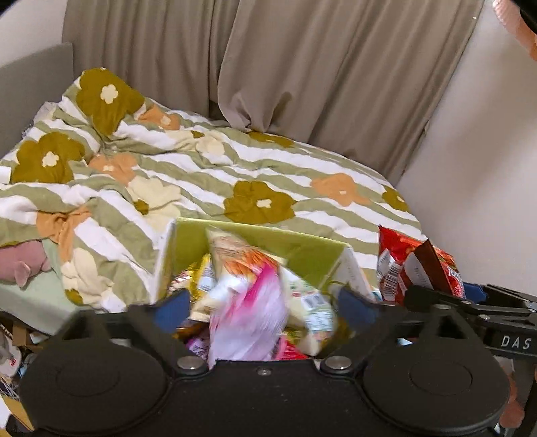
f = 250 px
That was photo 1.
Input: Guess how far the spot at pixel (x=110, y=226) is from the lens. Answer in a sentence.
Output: The distance between the lens and the spot at pixel (x=110, y=226) is 54.3 centimeters.
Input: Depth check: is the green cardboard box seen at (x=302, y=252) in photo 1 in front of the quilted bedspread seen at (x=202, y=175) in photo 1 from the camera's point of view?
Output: yes
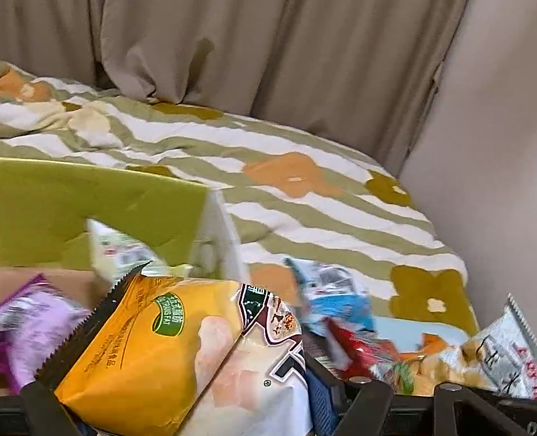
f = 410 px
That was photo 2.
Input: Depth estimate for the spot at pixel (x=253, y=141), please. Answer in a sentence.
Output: The spot at pixel (x=253, y=141) appears at a camera distance of 122.7 centimeters.
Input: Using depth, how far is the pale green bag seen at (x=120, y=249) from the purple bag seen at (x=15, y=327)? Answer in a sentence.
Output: The purple bag seen at (x=15, y=327) lies at a distance from the pale green bag seen at (x=120, y=249) of about 12.5 centimeters.
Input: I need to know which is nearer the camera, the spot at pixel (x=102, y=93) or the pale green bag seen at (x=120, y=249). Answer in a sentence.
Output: In the depth comparison of the spot at pixel (x=102, y=93) and the pale green bag seen at (x=120, y=249), the closer one is the pale green bag seen at (x=120, y=249).
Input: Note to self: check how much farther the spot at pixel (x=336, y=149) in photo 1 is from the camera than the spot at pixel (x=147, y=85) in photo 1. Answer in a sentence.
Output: From the camera, the spot at pixel (x=336, y=149) in photo 1 is more distant than the spot at pixel (x=147, y=85) in photo 1 by 34.6 centimeters.
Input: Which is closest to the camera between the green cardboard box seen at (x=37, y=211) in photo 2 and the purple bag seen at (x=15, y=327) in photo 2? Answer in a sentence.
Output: Of the purple bag seen at (x=15, y=327) in photo 2 and the green cardboard box seen at (x=37, y=211) in photo 2, the one nearer the lens is the purple bag.
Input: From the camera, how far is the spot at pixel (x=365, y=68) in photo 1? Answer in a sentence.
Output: The z-distance from the camera to the spot at pixel (x=365, y=68) in photo 1 is 105.2 centimeters.
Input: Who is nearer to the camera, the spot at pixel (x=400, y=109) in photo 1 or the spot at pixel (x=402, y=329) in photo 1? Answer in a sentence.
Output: Between the spot at pixel (x=400, y=109) in photo 1 and the spot at pixel (x=402, y=329) in photo 1, the one that comes first in depth is the spot at pixel (x=402, y=329) in photo 1.
